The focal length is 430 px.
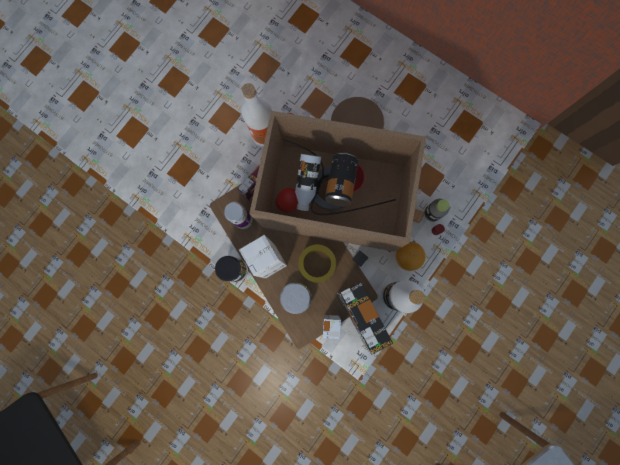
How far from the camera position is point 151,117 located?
130.0cm

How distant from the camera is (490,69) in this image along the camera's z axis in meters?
1.195

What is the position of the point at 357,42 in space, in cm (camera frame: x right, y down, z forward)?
(14.4, -57.6, 131.0)

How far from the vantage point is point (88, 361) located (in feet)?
6.905

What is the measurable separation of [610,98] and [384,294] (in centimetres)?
143.3

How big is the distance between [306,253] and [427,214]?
0.352m

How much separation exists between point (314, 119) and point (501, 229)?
144.1 cm

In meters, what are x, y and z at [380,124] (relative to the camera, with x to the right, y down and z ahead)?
(0.203, -0.313, 1.253)

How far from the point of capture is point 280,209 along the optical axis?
119.9cm

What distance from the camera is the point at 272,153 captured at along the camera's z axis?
3.664ft

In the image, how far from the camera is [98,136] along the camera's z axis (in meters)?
1.298

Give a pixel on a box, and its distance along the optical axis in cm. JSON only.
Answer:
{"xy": [332, 326], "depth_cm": 100.8}

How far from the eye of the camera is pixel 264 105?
1065 millimetres

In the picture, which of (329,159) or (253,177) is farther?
(329,159)

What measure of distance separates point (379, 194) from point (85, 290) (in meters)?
1.650

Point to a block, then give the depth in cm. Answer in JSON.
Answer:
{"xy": [359, 258], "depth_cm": 118.7}

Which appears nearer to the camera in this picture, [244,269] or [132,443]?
[244,269]

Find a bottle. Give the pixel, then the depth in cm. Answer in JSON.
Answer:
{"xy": [403, 296], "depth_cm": 97.3}

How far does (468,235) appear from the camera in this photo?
2123mm

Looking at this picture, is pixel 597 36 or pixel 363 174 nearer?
pixel 597 36
